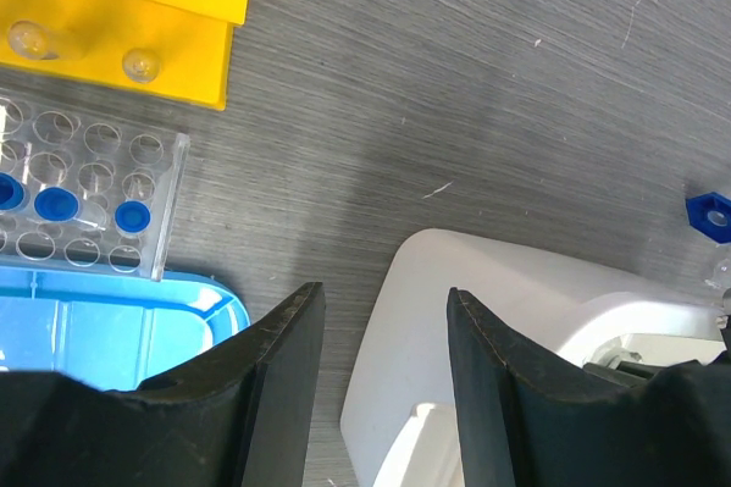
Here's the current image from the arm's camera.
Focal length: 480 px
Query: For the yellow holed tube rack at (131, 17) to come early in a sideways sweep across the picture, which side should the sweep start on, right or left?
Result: left
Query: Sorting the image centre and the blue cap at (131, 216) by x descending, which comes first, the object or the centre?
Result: the centre
